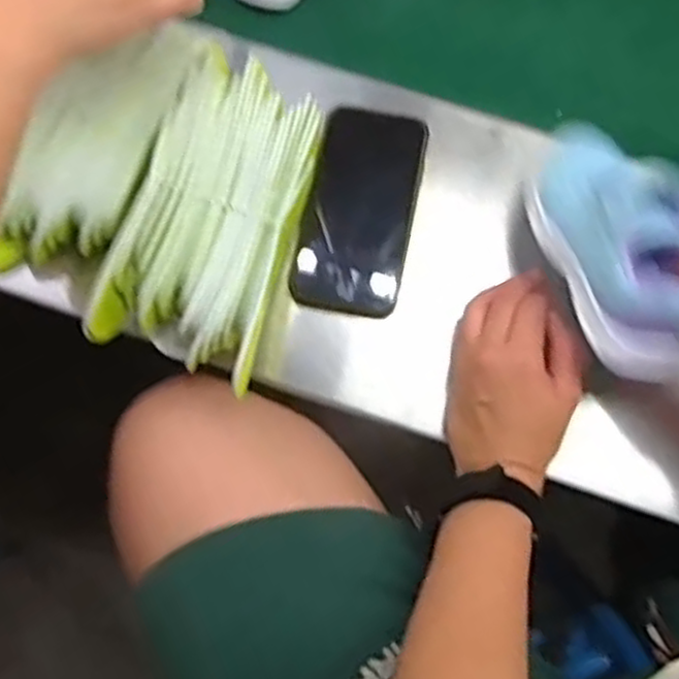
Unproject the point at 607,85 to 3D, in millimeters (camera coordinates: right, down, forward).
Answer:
(216, -206, 603)

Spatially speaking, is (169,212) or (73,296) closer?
(169,212)

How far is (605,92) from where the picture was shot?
603 mm

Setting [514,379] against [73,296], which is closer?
[514,379]

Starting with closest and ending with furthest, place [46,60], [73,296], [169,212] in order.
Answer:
[46,60] → [169,212] → [73,296]

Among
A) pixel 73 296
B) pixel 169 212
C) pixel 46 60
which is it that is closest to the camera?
pixel 46 60

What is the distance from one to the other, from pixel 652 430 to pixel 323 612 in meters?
0.270

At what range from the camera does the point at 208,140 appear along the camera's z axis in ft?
1.593

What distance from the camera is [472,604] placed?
0.408 m

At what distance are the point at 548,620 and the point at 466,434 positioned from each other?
1.369 feet

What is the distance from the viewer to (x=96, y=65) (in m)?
0.521

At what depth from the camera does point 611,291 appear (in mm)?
445

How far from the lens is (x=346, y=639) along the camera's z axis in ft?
1.539

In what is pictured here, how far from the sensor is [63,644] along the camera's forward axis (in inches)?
48.74

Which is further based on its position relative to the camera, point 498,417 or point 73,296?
point 73,296

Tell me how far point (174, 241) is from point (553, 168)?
0.816 feet

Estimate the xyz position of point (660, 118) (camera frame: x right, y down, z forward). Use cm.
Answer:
(26.1, -18.0, 60.8)

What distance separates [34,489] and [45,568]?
0.374 feet

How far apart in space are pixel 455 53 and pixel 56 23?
0.321 meters

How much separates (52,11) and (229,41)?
0.580ft

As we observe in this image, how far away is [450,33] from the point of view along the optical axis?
2.012 ft

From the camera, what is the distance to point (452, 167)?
583 mm

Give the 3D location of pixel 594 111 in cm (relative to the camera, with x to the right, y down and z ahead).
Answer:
(20.6, -18.4, 60.6)
